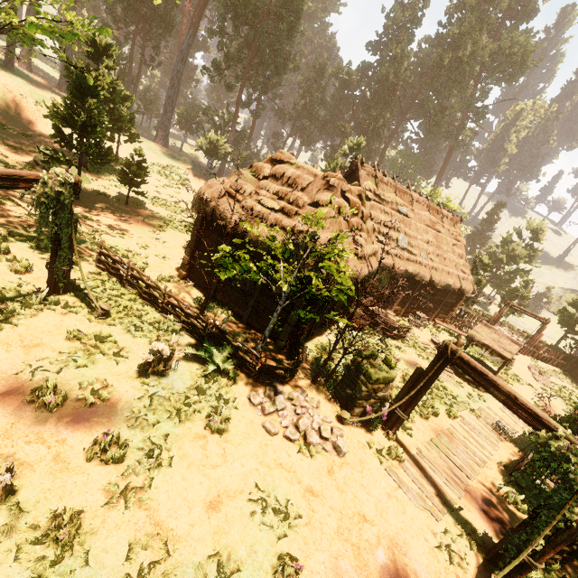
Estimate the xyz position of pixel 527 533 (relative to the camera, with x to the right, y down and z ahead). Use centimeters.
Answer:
(510, 521, 617)

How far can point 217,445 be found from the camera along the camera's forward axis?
647cm

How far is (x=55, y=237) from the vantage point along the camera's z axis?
25.9ft

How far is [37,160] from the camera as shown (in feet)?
57.2

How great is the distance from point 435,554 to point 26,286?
12606mm

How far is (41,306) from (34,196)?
10.2 feet

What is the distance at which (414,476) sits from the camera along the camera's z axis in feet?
26.4

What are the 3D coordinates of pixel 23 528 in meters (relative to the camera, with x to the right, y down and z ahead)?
(-3.83, 3.45, 4.16)

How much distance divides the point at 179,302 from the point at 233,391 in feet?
11.4

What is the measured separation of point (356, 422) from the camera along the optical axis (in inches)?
359

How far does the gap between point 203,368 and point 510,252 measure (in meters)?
45.4

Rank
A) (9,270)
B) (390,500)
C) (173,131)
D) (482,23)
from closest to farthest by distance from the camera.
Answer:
(390,500) → (9,270) → (482,23) → (173,131)

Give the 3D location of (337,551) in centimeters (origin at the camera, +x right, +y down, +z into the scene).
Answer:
(93, 505, 557)

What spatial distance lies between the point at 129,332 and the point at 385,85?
57.7 metres

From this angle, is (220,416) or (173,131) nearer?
(220,416)

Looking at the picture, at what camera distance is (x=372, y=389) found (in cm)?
866

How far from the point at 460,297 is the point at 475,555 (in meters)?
19.3

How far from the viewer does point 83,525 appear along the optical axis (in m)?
4.46

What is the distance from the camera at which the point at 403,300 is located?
64.5 ft

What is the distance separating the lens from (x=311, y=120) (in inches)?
2050

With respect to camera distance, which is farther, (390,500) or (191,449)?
(390,500)

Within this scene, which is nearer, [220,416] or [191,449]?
[191,449]

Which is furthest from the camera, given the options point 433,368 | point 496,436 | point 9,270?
point 496,436
